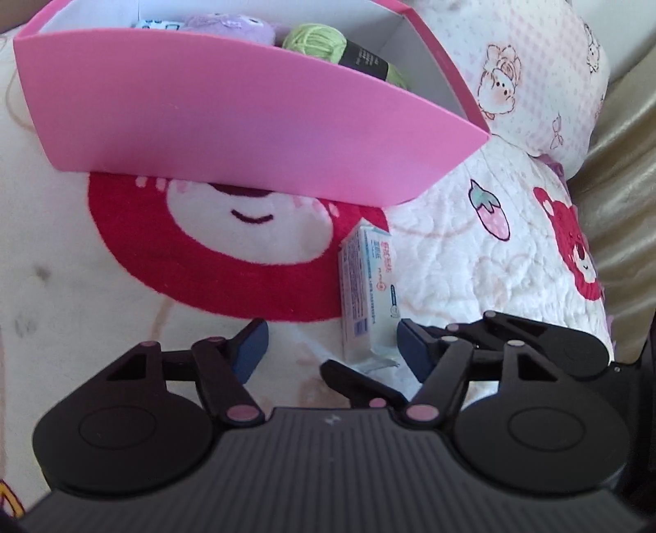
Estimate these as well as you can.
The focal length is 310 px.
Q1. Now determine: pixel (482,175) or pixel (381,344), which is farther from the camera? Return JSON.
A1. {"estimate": "pixel (482,175)"}

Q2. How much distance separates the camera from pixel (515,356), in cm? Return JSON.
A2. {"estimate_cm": 8.1}

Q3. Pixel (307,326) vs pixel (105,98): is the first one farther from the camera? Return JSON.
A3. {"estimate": true}

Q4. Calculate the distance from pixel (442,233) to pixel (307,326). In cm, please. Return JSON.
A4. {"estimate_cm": 16.1}

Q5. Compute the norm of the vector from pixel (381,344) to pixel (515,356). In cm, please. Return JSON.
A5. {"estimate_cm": 8.8}

